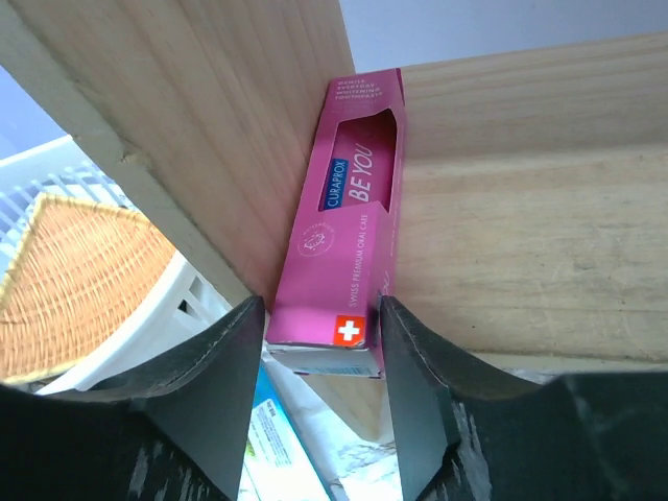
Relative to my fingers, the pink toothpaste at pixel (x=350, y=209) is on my right.
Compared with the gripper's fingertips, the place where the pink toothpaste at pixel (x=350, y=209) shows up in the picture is higher.
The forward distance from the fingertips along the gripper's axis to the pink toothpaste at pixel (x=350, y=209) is 4 centimeters.
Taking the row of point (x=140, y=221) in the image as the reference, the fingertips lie below it.
